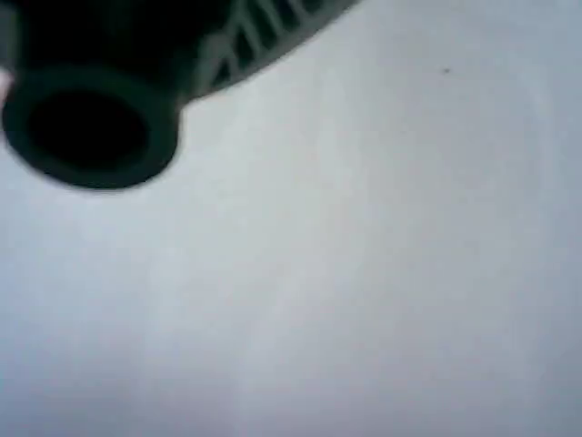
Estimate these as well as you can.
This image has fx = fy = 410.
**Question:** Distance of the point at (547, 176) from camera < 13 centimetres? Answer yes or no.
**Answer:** no

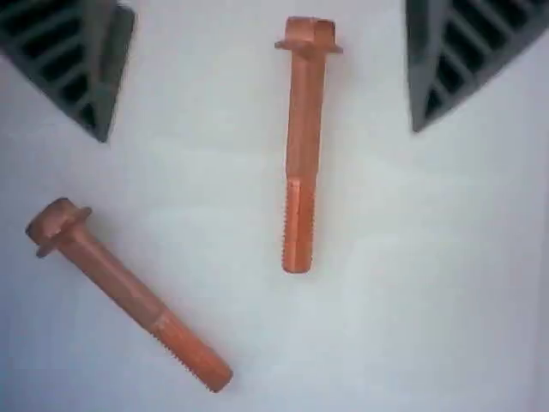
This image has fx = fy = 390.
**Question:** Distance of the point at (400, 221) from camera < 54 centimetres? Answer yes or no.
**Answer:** yes

